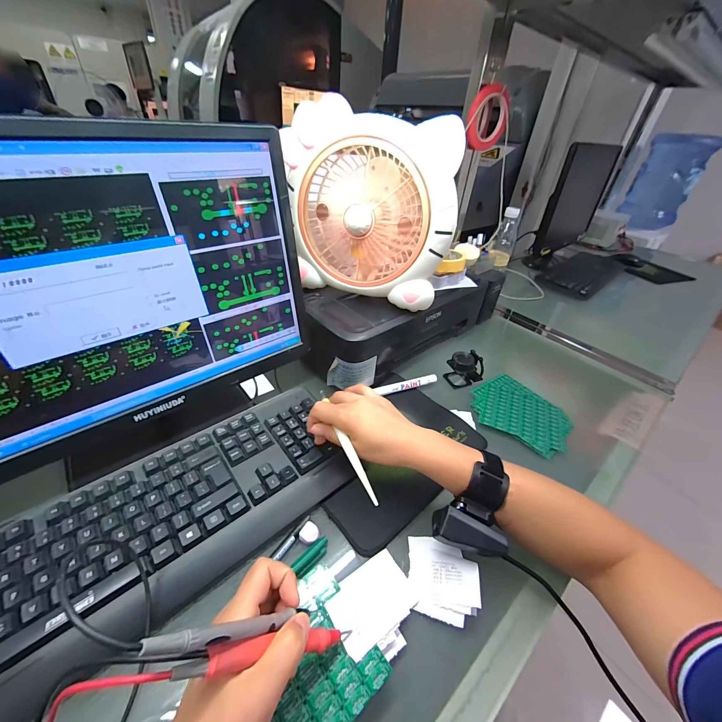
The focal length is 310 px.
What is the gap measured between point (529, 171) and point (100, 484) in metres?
1.834

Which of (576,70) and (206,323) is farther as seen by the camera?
(576,70)

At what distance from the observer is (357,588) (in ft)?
1.005

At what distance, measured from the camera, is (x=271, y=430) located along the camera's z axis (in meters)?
0.410

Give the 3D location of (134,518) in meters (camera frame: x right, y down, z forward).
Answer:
(-0.228, 0.157, 0.312)

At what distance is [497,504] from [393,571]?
0.418 feet

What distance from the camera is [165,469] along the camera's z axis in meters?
0.352

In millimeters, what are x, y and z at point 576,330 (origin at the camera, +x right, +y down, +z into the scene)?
(619, -87, 895)

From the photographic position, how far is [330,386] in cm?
51.6

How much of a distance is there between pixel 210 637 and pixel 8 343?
303 mm

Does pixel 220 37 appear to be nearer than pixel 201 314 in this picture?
No

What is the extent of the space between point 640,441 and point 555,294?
56.1 cm

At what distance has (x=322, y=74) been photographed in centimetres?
217.2

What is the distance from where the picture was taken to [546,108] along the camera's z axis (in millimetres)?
1303

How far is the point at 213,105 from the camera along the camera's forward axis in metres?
1.710

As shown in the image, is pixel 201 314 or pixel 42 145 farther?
pixel 201 314

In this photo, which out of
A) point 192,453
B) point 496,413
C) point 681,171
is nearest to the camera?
point 192,453

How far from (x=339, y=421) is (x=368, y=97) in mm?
2489

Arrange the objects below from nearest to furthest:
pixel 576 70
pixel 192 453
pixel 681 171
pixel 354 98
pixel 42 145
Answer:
pixel 42 145, pixel 192 453, pixel 576 70, pixel 681 171, pixel 354 98

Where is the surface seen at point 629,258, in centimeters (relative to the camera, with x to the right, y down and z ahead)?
(104.9, -39.8, 121.6)

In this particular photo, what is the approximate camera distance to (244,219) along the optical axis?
0.364m

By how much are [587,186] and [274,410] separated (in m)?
1.336

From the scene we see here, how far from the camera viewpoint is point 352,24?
1832 mm
